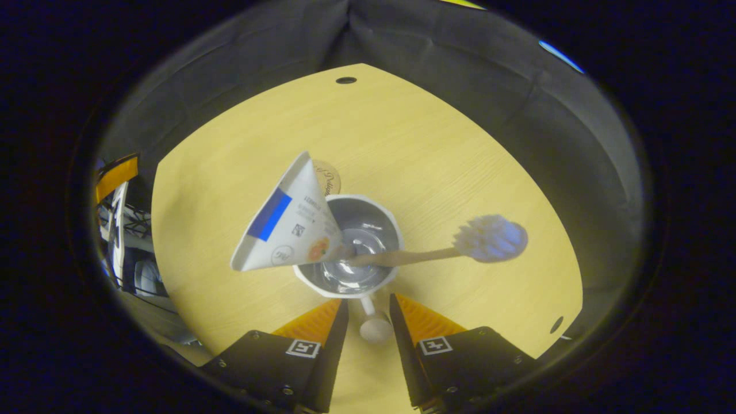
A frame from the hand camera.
Of the pair the spot at (406, 229) and the spot at (268, 113), the one farther out is the spot at (268, 113).
Checking the spot at (451, 164) against the spot at (280, 90), the farther from the camera turns out to be the spot at (280, 90).
From the camera, the spot at (517, 167) is more distant than the spot at (273, 287) by 0.10 m.
